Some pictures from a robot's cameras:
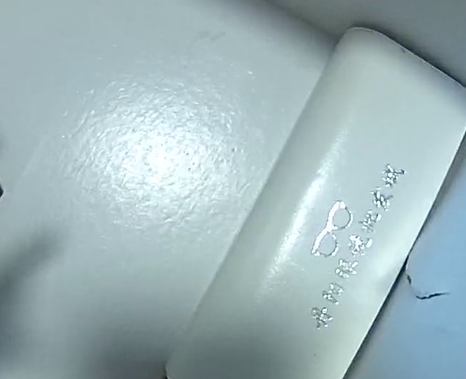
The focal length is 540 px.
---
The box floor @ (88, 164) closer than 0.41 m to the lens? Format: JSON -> {"estimate": true}
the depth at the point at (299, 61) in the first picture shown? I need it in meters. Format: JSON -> {"estimate_m": 0.215}
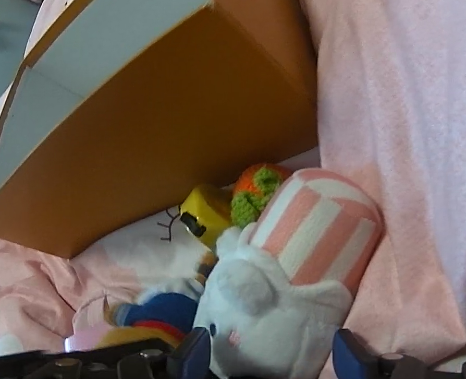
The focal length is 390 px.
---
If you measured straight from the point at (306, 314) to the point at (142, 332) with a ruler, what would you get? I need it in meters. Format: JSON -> {"estimate_m": 0.094}
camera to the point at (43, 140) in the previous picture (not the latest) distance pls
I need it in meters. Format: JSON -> {"estimate_m": 0.206}
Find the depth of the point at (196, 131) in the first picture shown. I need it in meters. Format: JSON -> {"estimate_m": 0.210}
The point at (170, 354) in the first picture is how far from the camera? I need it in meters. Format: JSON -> {"estimate_m": 0.197}
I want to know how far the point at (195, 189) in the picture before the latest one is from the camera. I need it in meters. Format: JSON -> {"estimate_m": 0.207}
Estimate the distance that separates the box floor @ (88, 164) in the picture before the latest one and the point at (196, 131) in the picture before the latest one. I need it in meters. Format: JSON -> {"estimate_m": 0.043}
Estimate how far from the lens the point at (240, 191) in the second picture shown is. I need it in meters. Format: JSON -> {"estimate_m": 0.239}
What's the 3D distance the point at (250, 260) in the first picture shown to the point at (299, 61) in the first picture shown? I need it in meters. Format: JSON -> {"estimate_m": 0.084}
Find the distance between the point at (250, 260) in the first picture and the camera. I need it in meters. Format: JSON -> {"estimate_m": 0.193}
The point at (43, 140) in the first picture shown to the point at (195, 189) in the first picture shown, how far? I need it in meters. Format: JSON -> {"estimate_m": 0.064}
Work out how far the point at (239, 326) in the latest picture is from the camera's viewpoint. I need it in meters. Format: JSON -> {"estimate_m": 0.168}
